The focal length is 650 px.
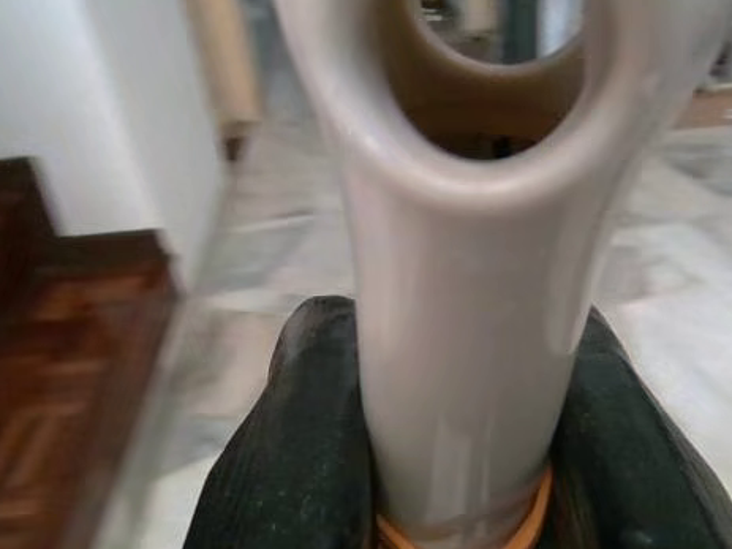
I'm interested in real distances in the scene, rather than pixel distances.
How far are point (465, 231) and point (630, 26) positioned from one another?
2.1 cm

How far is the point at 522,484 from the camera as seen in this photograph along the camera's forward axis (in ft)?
0.212

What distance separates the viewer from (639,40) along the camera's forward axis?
0.052 m

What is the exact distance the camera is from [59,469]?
2.782ft

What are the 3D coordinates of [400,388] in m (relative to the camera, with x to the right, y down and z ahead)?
(0.003, 0.010, 0.058)

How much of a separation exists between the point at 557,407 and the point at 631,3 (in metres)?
0.036

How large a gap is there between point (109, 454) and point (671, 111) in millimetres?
975

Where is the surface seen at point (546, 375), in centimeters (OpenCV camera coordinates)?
(1.6, 0.9, 5.7)

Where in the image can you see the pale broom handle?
[471, 304]

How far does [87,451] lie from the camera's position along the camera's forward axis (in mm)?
867

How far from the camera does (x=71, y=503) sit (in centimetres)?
81.0

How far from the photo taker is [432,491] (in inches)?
2.50

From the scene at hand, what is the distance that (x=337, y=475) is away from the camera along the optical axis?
6.0 centimetres

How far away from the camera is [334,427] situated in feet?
0.209

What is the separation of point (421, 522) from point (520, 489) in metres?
0.011
